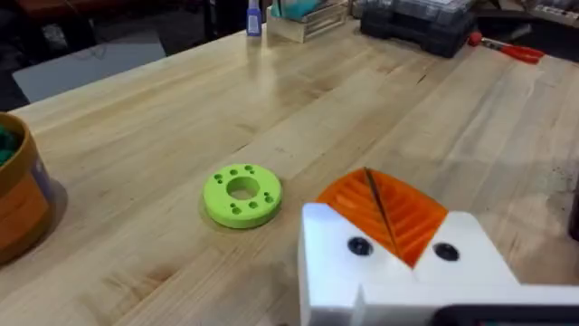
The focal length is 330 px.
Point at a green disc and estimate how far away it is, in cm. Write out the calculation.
Pixel: (242, 189)
Opposite edges: (204, 196), (280, 196)
Apparent size = 280 - 204 = 76 px
Actual size: about 8.6 cm
Depth = focal length * actual size / apparent size = 330 * 8.6 / 76 = 37.3 cm
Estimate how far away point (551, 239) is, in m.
0.371
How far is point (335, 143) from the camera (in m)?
0.482
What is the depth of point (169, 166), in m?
0.430
